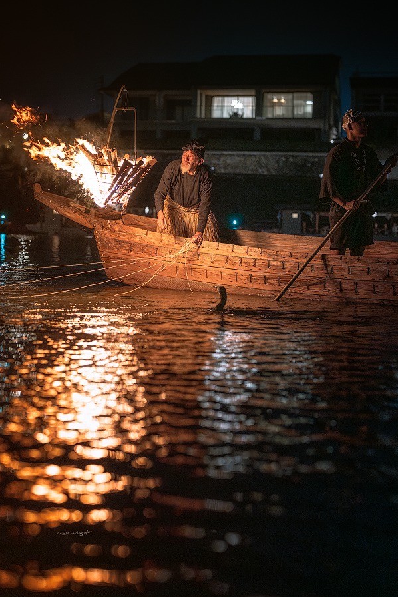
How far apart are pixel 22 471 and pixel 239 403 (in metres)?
1.77

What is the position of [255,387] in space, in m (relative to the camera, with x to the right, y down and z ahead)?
(0.43, 0.67, 5.25)

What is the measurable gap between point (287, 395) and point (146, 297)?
22.5 ft

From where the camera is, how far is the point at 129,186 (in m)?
12.9

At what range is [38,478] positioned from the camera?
3336 mm

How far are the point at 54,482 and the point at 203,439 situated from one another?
38.4 inches

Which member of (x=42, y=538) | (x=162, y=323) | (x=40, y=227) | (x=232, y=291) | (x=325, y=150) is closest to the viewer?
(x=42, y=538)

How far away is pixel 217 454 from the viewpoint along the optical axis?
3717 mm

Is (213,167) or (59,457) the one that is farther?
(213,167)

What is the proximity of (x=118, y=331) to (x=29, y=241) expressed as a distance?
26.1 meters

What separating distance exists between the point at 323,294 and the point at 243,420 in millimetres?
7124

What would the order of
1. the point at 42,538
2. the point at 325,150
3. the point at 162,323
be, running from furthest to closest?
1. the point at 325,150
2. the point at 162,323
3. the point at 42,538

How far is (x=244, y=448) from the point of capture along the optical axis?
3.81 metres

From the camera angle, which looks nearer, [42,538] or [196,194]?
[42,538]

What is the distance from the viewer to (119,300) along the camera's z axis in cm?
1124

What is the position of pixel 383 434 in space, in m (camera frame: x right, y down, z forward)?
(1.09, 0.80, 4.13)

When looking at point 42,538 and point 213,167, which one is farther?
point 213,167

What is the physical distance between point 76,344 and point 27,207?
4108 cm

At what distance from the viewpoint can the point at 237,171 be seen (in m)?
39.6

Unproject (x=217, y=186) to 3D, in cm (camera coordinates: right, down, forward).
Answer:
(105, -640, 4009)

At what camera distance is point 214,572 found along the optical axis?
2512 millimetres

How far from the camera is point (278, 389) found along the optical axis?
522cm

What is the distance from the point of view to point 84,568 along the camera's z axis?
8.38 ft
